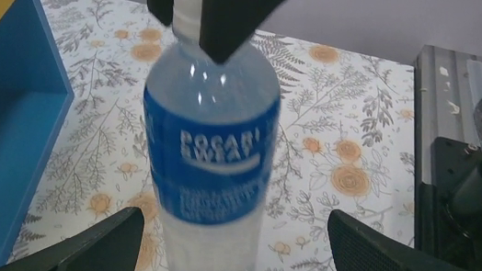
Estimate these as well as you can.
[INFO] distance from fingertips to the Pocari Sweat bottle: 0.04 m
